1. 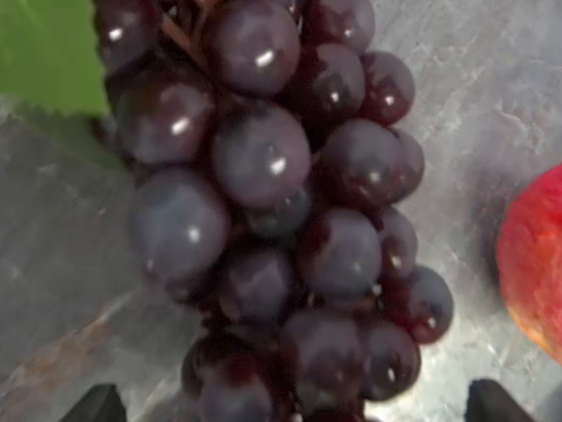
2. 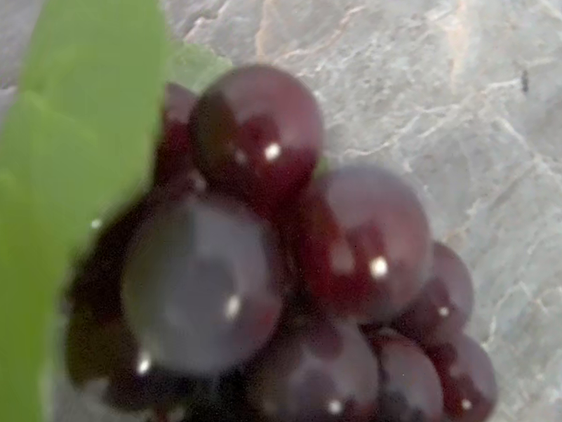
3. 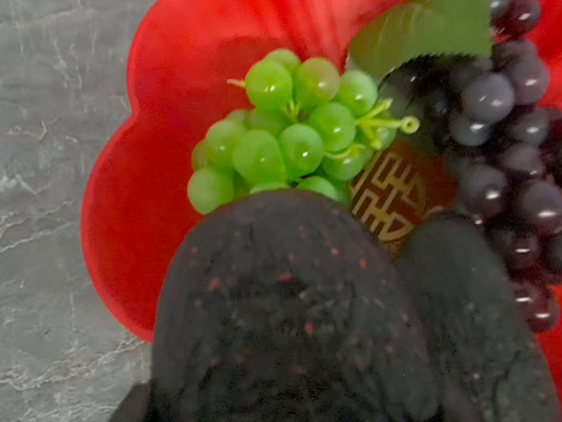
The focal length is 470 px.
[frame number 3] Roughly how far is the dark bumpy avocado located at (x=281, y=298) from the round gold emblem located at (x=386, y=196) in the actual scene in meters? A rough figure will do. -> 0.16 m.
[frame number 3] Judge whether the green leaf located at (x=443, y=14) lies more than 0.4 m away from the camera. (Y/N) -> N.
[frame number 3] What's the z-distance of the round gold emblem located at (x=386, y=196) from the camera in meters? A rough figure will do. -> 0.23 m.
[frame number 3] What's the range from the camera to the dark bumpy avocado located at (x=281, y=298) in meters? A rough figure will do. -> 0.08 m.
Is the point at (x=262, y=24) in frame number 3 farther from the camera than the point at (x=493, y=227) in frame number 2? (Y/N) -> Y.
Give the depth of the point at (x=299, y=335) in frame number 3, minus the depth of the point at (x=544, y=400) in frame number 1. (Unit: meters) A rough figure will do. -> -0.09 m.
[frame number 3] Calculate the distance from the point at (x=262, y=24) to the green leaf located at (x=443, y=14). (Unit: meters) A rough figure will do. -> 0.09 m.
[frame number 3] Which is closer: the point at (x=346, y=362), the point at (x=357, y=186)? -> The point at (x=346, y=362).
